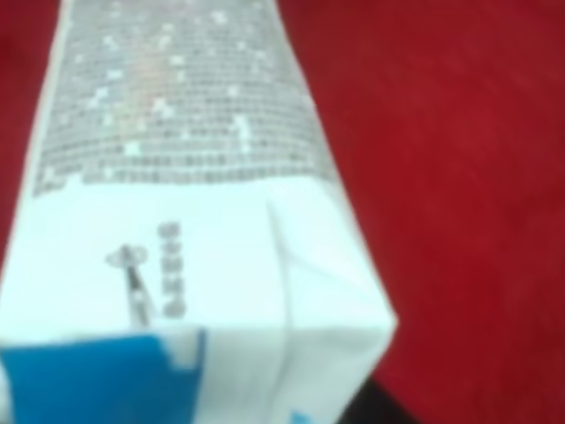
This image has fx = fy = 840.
Report the depth value at the point at (x=439, y=322). Report lengths in centimeters.

33.8

the point at (x=2, y=92) vs the point at (x=497, y=2), which is further away

point at (x=2, y=92)

Estimate the distance between the camera and the point at (x=379, y=270). Report lengths in centimeters.

34.2

How far away from the viewer does the point at (x=543, y=118) sit? Report lengths in centimeters.

31.5

For the log: distance between the point at (x=521, y=114) and the point at (x=497, y=2)? Report lengths in centimeters.

4.3

Looking at this photo, what's the depth of the point at (x=441, y=106)? Report lengths in centimeters.

32.6

